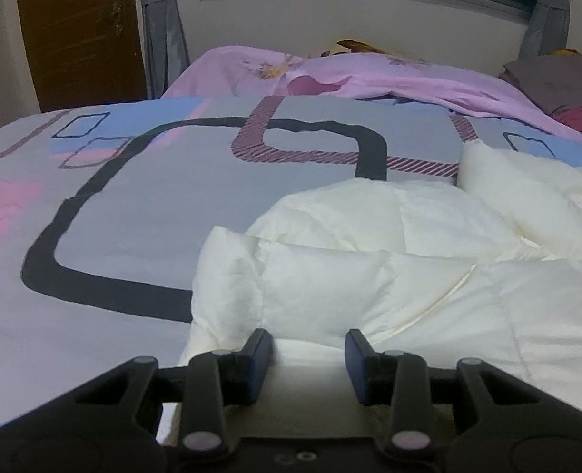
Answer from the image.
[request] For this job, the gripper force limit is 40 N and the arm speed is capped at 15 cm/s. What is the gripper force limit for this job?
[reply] The gripper force limit is 40 N.
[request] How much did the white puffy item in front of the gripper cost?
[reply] The photo can't show what the white item cost, so I can't tell.
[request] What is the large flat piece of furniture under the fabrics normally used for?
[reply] Sleeping or resting
[request] What's the distance to the patterned bedspread at (172, 180) from the camera position? Use a full sentence.
[reply] The picture puts the patterned bedspread at (172, 180) at a depth of 0.28 metres.
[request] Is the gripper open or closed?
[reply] Open
